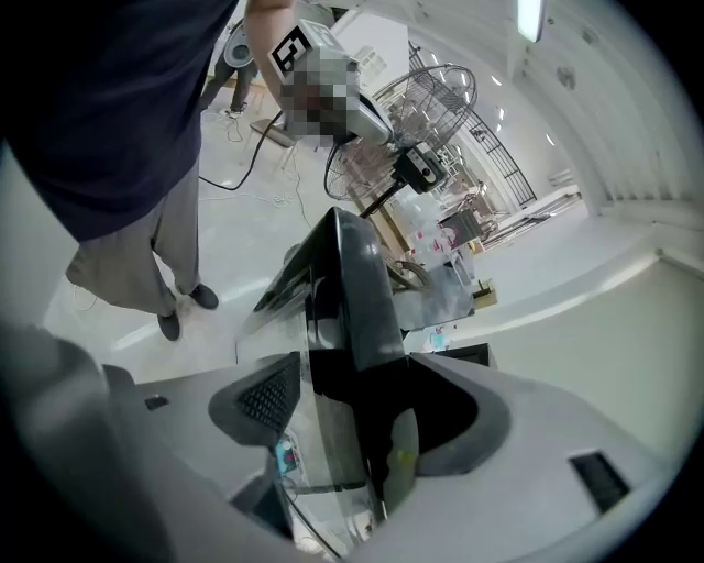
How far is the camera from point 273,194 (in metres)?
1.344

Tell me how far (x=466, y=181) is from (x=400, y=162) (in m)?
7.073

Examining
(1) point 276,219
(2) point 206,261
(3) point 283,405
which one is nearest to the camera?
(3) point 283,405

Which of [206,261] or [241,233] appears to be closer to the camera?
[206,261]

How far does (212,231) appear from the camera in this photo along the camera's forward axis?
2.960 ft

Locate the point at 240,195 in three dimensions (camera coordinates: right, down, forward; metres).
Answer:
(-0.940, -0.651, 1.120)

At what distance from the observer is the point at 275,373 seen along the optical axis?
81 mm

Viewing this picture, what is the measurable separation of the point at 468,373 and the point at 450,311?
156.6 centimetres

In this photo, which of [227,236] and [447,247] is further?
[447,247]

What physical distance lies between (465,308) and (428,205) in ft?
9.761

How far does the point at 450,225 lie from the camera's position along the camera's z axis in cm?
243.9

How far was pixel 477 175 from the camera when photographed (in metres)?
4.995

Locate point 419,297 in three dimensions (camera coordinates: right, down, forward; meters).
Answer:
(0.611, 0.215, 1.525)

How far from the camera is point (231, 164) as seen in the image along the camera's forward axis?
114.2 centimetres

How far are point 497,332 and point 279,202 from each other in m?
2.226

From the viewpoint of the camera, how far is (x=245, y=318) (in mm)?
877

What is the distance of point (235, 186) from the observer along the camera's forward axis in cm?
111.8
